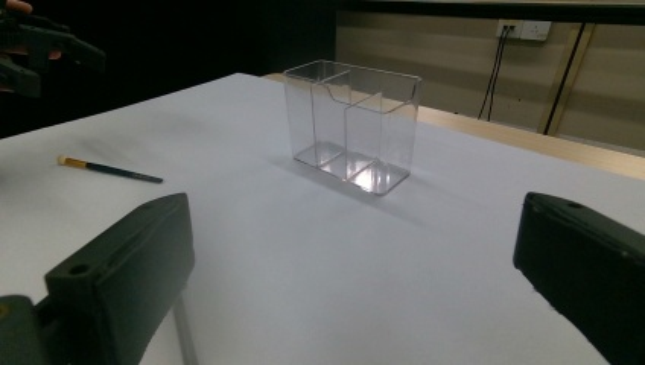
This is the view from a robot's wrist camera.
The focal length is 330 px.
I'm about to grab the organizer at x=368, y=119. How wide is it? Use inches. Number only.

5.2

